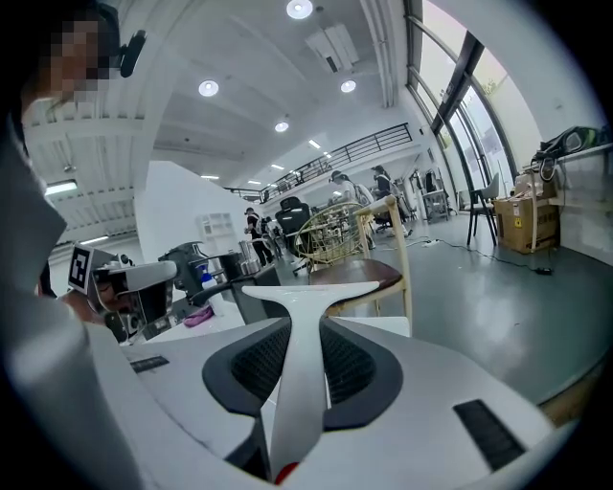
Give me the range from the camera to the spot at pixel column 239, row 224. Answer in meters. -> 4.32 m
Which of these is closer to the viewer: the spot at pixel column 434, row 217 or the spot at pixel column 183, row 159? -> The spot at pixel column 434, row 217
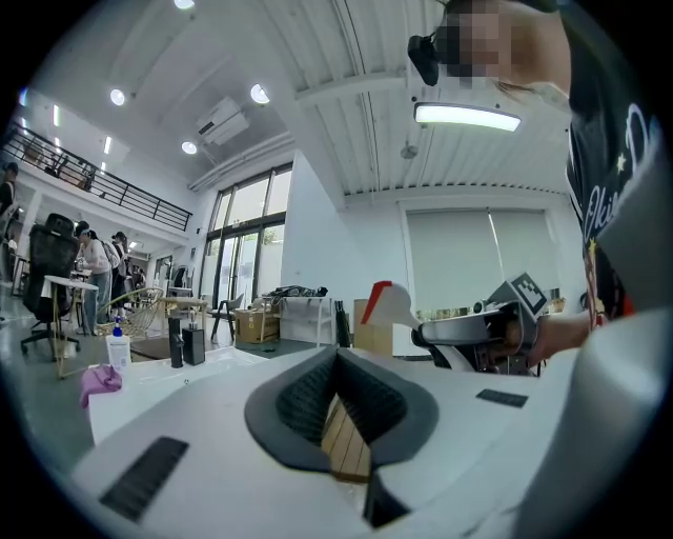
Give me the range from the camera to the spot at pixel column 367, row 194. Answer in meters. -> 2.73 m
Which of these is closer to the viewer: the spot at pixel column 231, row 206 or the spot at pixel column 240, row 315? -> The spot at pixel column 240, row 315
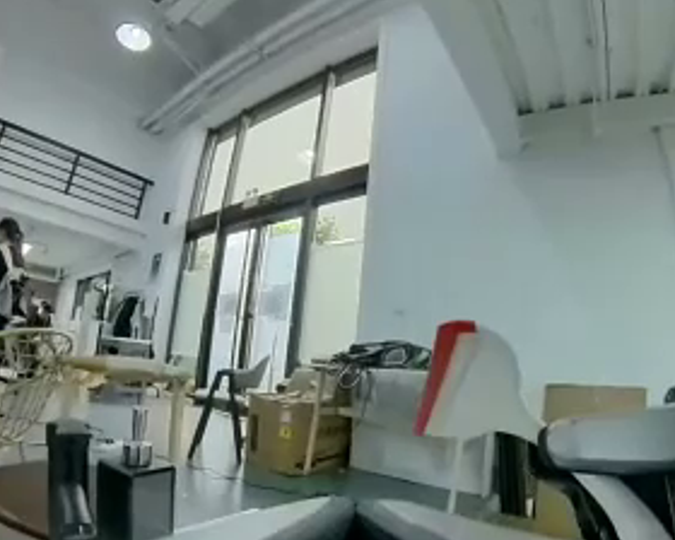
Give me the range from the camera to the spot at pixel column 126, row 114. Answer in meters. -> 5.70 m
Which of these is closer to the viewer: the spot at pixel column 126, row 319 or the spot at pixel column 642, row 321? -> The spot at pixel column 642, row 321
